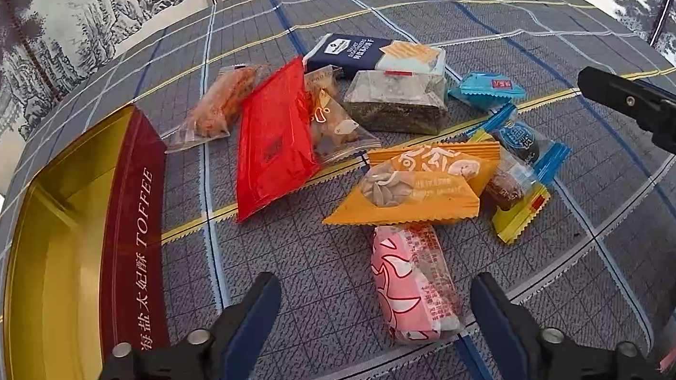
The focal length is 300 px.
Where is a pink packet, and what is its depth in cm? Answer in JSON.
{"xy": [419, 301], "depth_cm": 10.4}
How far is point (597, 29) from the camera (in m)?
0.325
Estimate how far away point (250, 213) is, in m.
0.151
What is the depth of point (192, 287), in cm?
13.7
